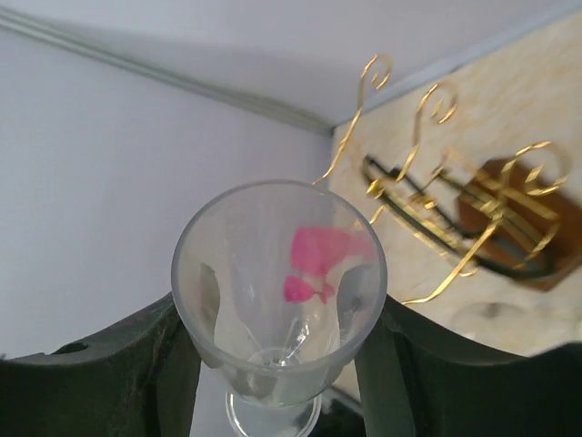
is the camera less than 200 mm away from the spot at column 196, row 234 -> yes
Give an estimate of the distance between the spot at column 526, row 398 and the spot at column 216, row 293. Use millimetres. -> 101 mm
depth check: the spot at column 526, row 398 beyond the spot at column 130, row 286? -> no
From the camera, how far is the spot at column 216, row 293? Use millimetres. -> 127 mm
